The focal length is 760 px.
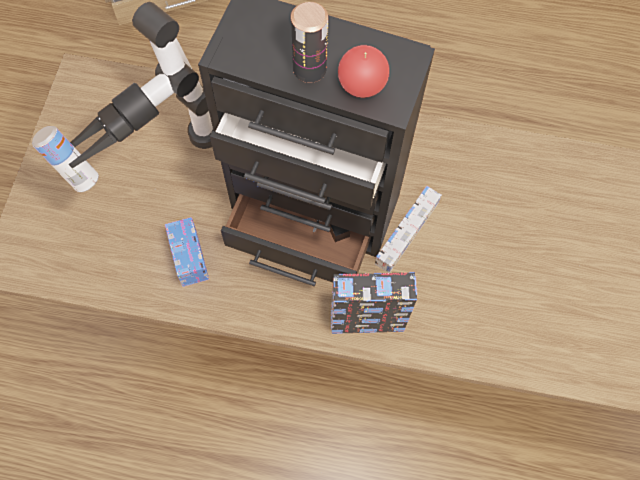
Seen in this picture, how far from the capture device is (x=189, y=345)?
2442 mm

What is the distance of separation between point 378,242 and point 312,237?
6.22 inches

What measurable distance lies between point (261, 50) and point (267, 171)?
0.732 feet

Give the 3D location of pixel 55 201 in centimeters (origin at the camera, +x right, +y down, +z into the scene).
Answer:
(-59.8, -8.7, 171.0)

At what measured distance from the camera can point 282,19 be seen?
48.84 inches

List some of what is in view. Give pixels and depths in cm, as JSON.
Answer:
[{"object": "box", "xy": [186, 252], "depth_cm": 158.9}]

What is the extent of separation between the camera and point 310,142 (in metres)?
1.216

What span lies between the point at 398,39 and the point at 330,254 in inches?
22.03

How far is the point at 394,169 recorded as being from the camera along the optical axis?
1.286 m

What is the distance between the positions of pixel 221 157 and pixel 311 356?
1203 millimetres

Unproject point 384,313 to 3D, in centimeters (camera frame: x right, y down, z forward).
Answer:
(12.6, 14.3, 147.3)

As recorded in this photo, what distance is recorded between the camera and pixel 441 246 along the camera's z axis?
1.677m

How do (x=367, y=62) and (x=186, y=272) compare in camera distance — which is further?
(x=186, y=272)

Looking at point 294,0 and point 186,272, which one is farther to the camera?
point 294,0

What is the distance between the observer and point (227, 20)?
4.062 feet

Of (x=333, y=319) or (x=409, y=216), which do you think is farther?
(x=409, y=216)

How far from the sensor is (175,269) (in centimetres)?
165.0

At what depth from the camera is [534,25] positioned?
2.944 m
